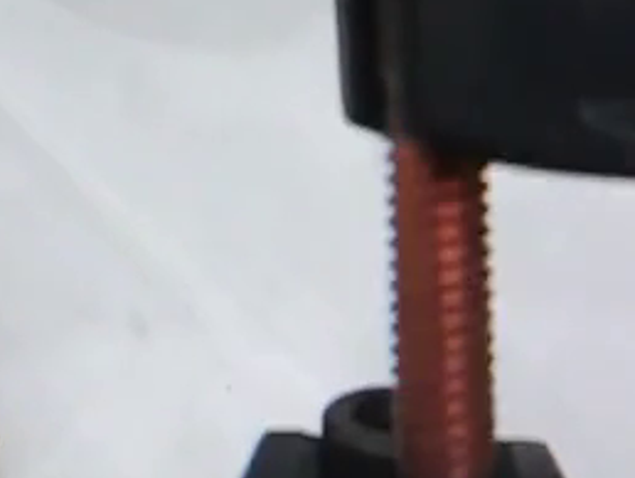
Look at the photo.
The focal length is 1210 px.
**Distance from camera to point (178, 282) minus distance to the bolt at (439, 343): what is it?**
About 340 millimetres.

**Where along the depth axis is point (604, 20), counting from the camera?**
Around 97 millimetres.

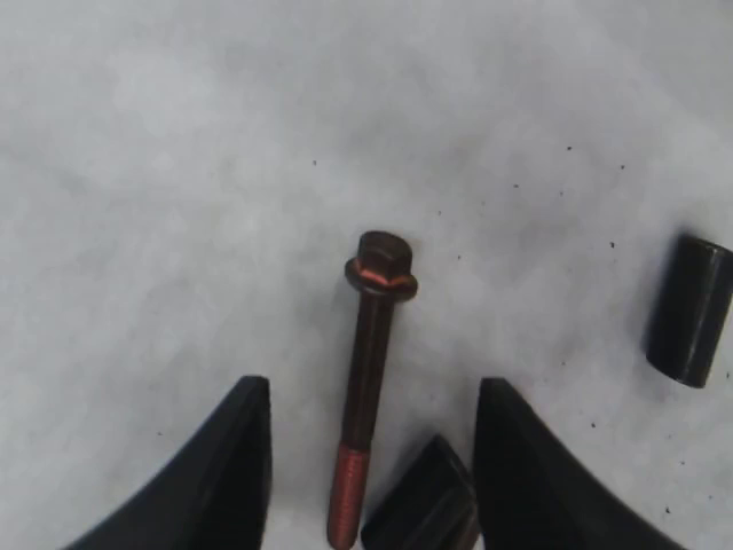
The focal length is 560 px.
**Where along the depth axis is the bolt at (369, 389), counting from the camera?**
Around 169 millimetres.

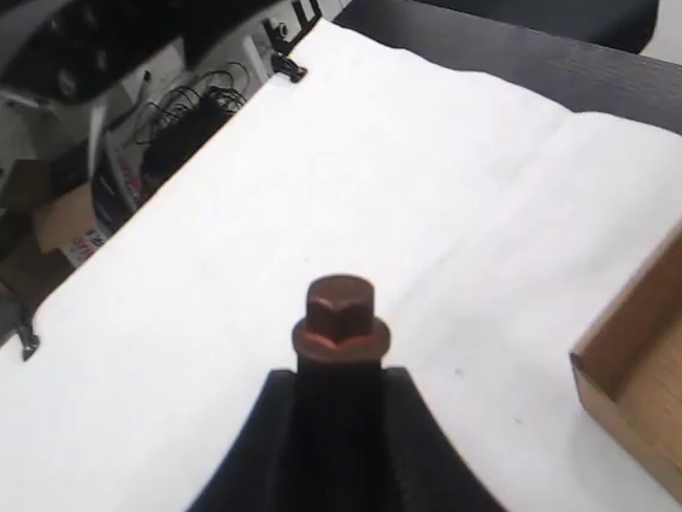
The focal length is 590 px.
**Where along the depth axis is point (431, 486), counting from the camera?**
Around 84 millimetres.

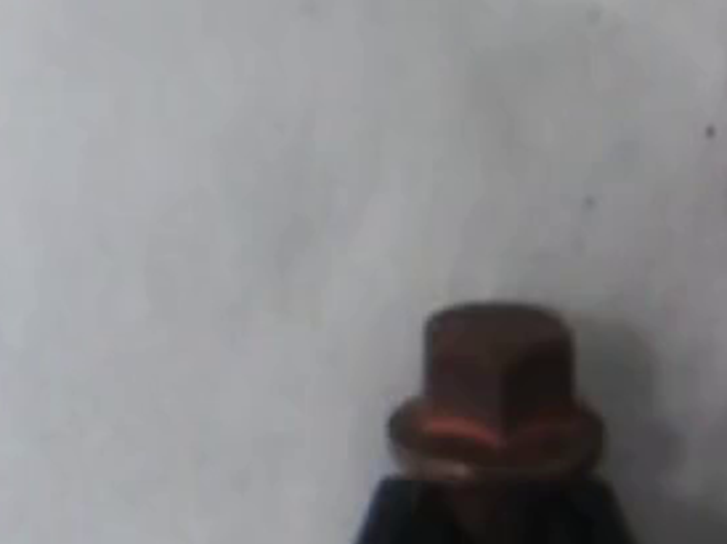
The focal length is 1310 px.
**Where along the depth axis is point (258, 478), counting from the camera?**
Around 138 millimetres.

